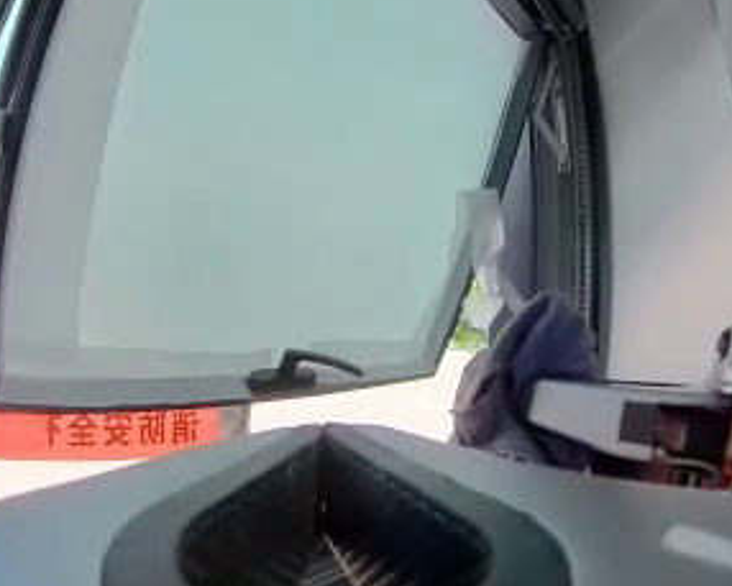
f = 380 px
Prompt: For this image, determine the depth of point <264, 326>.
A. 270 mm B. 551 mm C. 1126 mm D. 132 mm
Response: B. 551 mm

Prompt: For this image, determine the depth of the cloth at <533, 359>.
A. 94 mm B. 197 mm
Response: B. 197 mm

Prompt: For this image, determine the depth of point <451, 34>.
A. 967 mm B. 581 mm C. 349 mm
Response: B. 581 mm

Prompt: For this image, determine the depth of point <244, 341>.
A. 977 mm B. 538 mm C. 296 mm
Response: B. 538 mm

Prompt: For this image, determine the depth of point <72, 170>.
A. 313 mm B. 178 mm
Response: A. 313 mm

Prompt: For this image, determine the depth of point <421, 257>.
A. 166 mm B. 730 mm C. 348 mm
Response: B. 730 mm

